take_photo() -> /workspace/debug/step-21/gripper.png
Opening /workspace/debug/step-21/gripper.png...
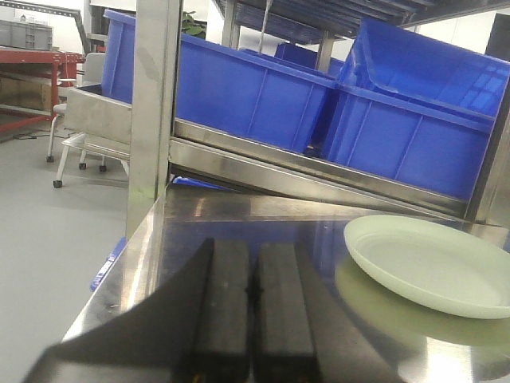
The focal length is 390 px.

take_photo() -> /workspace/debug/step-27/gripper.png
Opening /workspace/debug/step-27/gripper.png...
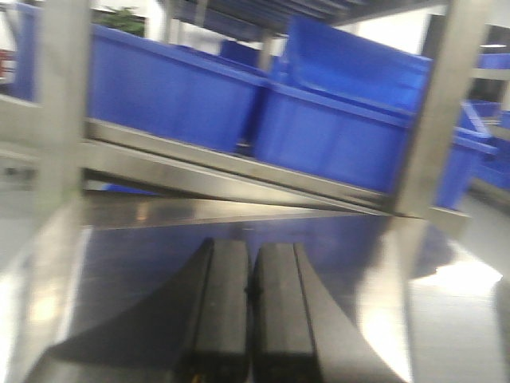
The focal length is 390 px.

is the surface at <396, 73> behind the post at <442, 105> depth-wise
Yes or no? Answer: yes
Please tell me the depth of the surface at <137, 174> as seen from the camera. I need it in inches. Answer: 25.3
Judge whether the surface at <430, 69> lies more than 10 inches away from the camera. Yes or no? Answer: yes
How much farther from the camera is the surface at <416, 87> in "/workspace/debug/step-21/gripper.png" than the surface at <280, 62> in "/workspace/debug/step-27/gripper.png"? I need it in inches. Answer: 6.0
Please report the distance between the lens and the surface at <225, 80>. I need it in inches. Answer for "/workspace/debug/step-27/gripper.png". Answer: 30.2
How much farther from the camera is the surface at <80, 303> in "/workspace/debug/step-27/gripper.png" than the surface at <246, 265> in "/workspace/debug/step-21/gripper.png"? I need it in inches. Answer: 9.2
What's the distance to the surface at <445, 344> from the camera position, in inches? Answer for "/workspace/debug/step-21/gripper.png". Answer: 13.3
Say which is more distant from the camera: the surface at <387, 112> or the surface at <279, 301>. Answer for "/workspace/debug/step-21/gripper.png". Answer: surface at <387, 112>
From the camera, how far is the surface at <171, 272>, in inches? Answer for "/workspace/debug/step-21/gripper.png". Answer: 14.9
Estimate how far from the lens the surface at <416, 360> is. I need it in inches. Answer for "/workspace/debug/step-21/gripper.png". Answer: 12.2
